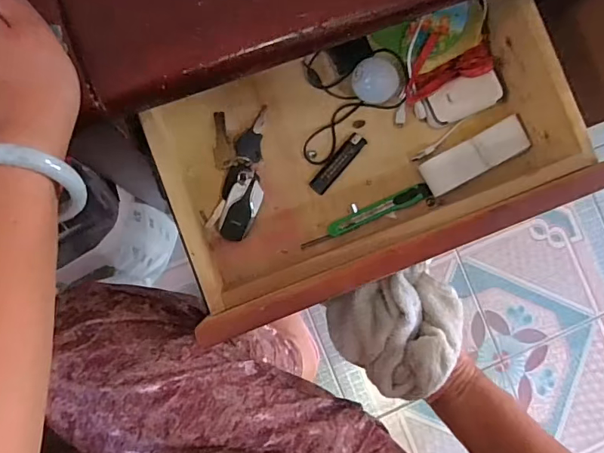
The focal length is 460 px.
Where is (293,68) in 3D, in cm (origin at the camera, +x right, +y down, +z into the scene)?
(-1.0, -17.2, 50.0)

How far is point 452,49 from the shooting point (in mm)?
503

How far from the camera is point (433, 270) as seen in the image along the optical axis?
34.02 inches

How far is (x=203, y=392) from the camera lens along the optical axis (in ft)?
1.303

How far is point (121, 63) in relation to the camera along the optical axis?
0.325 metres

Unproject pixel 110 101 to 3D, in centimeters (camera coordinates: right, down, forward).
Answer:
(-13.6, -8.9, 32.4)

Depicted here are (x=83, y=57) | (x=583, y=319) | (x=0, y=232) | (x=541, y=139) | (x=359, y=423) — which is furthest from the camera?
(x=583, y=319)

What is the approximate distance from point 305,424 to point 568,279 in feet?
2.296

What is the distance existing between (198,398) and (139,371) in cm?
5.5

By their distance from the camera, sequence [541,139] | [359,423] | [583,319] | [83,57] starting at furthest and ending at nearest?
[583,319] > [541,139] > [359,423] > [83,57]

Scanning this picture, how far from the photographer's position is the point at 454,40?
502mm

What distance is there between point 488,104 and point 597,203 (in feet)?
1.805

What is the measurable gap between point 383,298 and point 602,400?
68.5 centimetres

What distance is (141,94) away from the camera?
0.329 metres

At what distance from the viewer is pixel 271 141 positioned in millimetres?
494

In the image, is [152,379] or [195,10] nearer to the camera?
[195,10]

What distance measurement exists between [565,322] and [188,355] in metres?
0.756

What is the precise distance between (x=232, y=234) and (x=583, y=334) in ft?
2.460

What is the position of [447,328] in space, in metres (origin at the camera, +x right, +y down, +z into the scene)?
(0.136, 0.096, 0.430)

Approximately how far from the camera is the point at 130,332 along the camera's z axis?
404 millimetres

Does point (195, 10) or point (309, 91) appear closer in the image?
point (195, 10)

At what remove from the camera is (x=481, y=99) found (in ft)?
1.663

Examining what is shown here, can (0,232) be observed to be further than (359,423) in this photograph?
No
